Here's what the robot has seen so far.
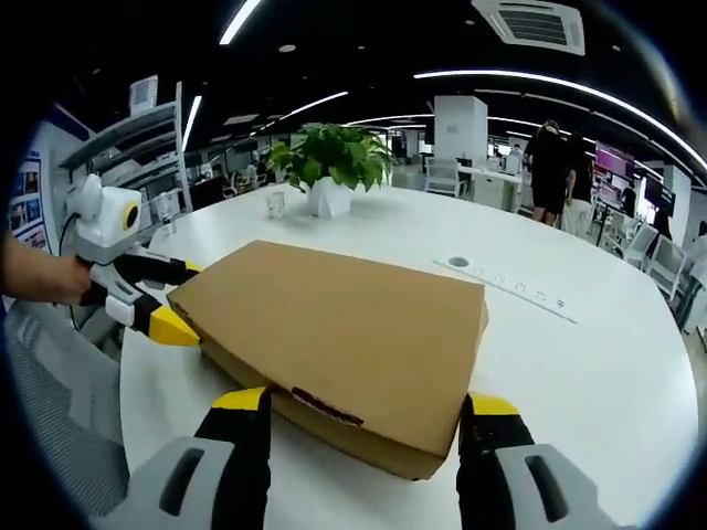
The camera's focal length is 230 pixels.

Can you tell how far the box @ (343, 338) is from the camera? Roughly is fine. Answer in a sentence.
From the viewpoint of this photo, the box @ (343, 338) is 13 cm away.
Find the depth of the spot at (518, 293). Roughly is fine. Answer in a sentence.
From the lens, the spot at (518, 293) is about 33 cm away.
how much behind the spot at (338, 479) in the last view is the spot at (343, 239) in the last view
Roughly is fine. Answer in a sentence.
Taking the spot at (338, 479) in the last view as the reference, the spot at (343, 239) in the last view is farther away by 40 cm.
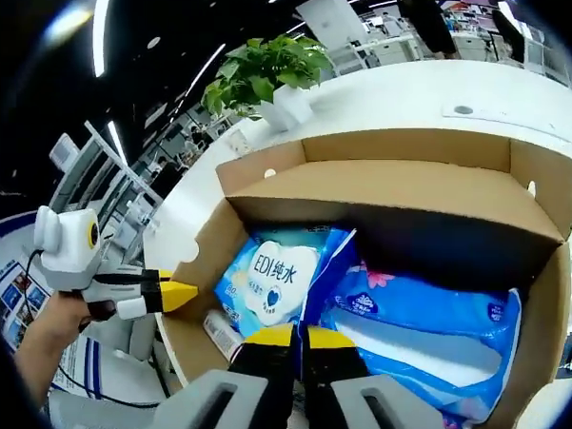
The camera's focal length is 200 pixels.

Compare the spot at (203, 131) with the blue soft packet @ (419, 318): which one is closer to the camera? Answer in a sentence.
Of the spot at (203, 131) and the blue soft packet @ (419, 318), the shallower in depth is the blue soft packet @ (419, 318).
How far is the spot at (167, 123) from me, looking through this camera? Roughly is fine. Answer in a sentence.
In this image, the depth of the spot at (167, 123) is roughly 498 cm.
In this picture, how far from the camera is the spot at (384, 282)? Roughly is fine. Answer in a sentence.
Measured from the camera, the spot at (384, 282) is 11 cm away.
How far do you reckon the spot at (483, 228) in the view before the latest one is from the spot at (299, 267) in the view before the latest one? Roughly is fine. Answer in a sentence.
Between the spot at (483, 228) in the view before the latest one and the spot at (299, 267) in the view before the latest one, the distance is 59 cm.
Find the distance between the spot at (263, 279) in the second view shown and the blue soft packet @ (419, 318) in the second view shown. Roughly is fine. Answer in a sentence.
The distance separating the spot at (263, 279) in the second view shown and the blue soft packet @ (419, 318) in the second view shown is roughly 13 cm.
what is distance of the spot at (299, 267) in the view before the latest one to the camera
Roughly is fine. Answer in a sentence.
The range from the camera to the spot at (299, 267) in the view before the latest one is 20 cm.
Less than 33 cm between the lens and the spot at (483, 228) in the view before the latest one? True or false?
False
